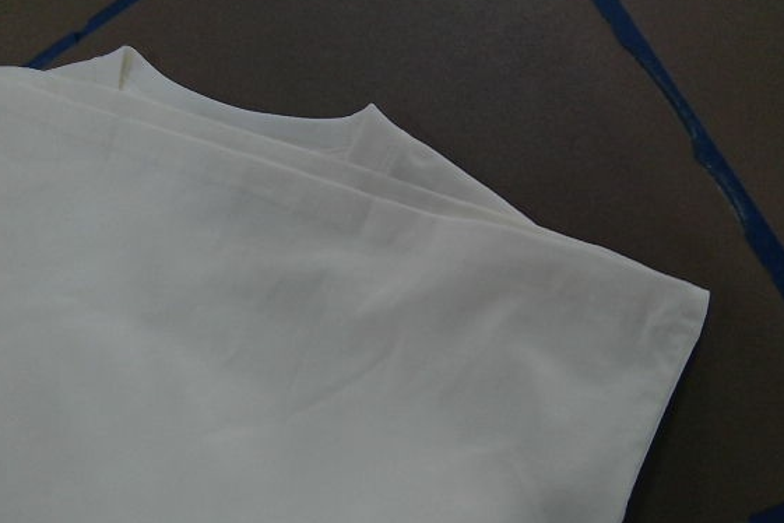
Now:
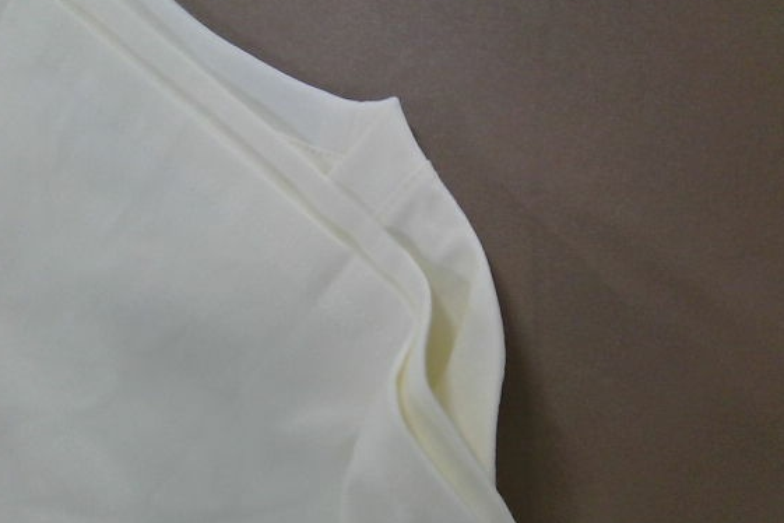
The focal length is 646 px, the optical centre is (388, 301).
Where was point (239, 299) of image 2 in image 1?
[101, 277]
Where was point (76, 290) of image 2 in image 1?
[26, 238]
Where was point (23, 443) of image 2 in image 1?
out of view
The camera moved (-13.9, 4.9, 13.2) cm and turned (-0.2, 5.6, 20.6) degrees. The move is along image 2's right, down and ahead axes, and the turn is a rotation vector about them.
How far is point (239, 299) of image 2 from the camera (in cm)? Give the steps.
In image 1: (101, 277)
Lens distortion: small
Without the rotation = (101, 277) rotated by (0.2, -5.6, -20.6) degrees = (33, 393)
Disparity in x = 33 - 239 = -206 px
Pixels from centre = 33 - 388 = -355 px
Depth = (focal length * move right - pixels from centre * move ahead) / disparity = (646 * (-13.9) - (-355) * 13.2) / (-206) = (-8979.4 - (-4686)) / (-206) = -4293.4 / (-206) = 20.8 cm
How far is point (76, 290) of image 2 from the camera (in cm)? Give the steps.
In image 1: (26, 238)
Lens distortion: small
Without the rotation = (26, 238) rotated by (0.2, -5.6, -20.6) degrees = (-60, 383)
Disparity in x = -60 - 76 = -136 px
Pixels from centre = -60 - 388 = -448 px
Depth = (focal length * move right - pixels from centre * move ahead) / disparity = (646 * (-13.9) - (-448) * 13.2) / (-136) = (-8979.4 - (-5913.6)) / (-136) = -3065.8 / (-136) = 22.5 cm
